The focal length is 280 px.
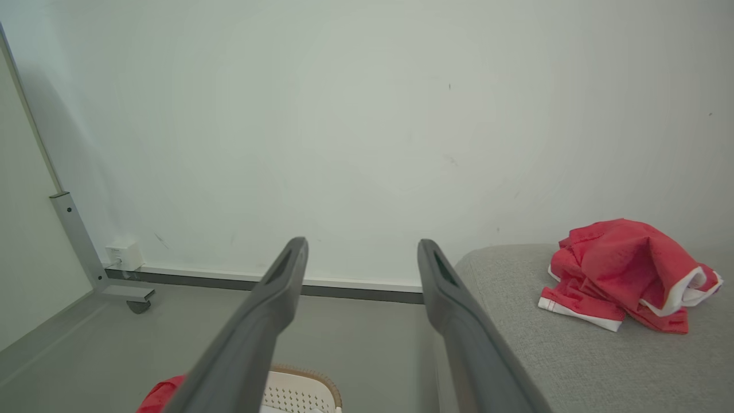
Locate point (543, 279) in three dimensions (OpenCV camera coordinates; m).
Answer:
(0.239, 0.070, 0.370)

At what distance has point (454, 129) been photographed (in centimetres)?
63.1

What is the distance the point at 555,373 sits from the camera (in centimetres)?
25.8

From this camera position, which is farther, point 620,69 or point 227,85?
point 227,85

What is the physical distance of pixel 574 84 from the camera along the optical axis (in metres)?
0.555

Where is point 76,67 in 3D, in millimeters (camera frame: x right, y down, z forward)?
(-770, -427, 705)

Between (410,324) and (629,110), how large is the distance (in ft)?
2.302

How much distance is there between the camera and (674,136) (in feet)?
1.829

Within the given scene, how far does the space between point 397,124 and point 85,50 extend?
32.53 inches

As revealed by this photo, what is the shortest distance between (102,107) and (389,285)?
0.942 metres

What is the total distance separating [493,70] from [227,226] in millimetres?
796

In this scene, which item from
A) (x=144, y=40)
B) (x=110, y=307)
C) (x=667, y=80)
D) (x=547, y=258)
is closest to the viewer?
(x=547, y=258)

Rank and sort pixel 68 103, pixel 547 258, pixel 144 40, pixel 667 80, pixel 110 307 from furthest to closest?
pixel 110 307 > pixel 68 103 > pixel 144 40 > pixel 667 80 > pixel 547 258

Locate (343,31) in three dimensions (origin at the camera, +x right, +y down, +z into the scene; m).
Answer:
(-0.046, -0.413, 0.584)

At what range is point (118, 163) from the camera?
2.663 feet

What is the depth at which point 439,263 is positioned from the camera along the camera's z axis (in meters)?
0.094

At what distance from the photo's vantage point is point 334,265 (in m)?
0.843

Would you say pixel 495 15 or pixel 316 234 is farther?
pixel 316 234

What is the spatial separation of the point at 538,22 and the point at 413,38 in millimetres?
241

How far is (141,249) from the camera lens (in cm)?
93.9

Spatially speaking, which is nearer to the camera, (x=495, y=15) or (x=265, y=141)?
(x=495, y=15)

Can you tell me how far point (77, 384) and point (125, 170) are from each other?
0.576m

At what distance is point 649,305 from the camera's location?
0.813 ft
